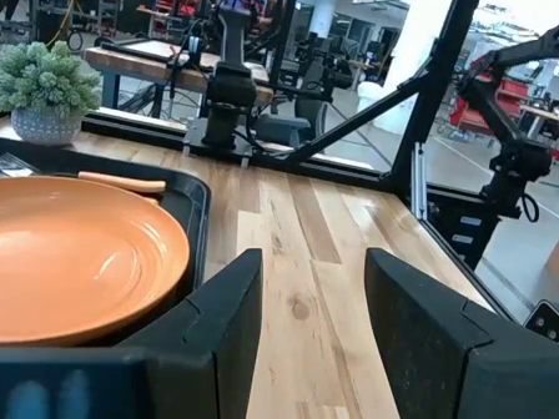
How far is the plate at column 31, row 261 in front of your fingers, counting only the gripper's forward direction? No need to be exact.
It's 22 cm.

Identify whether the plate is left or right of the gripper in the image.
Left, no doubt.

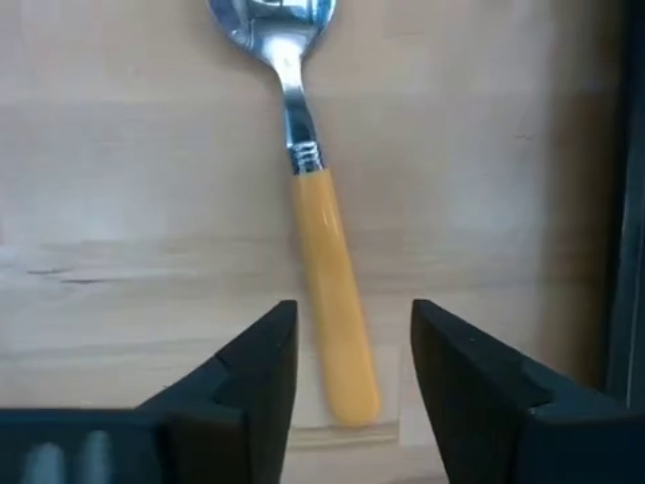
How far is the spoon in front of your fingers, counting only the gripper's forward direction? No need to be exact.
It's 6 cm.

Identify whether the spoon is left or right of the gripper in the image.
Left, no doubt.

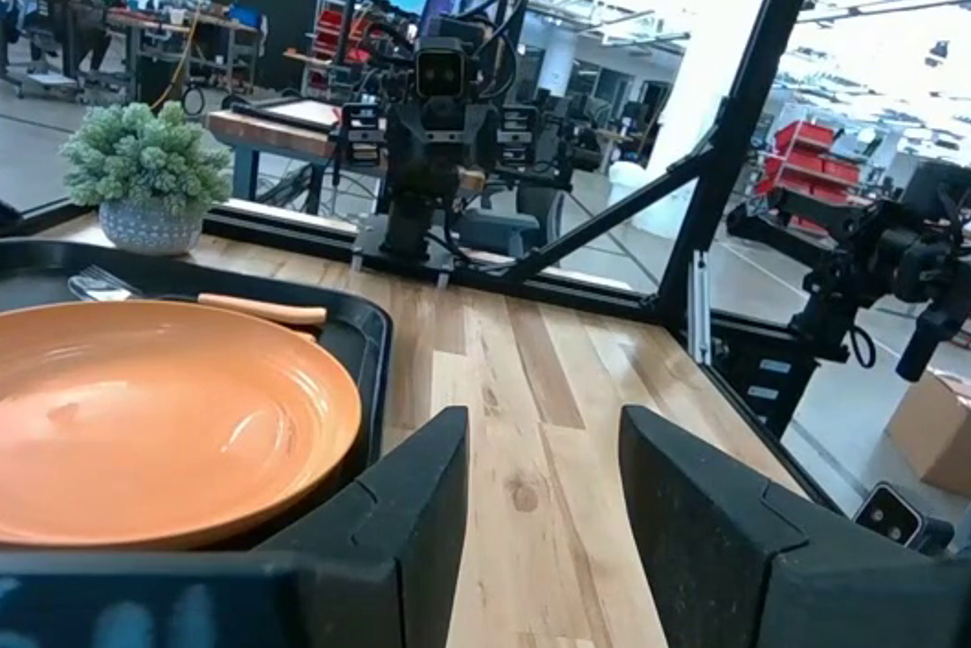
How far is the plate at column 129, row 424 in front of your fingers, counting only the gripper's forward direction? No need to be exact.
It's 22 cm.

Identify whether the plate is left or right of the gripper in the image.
Left, no doubt.

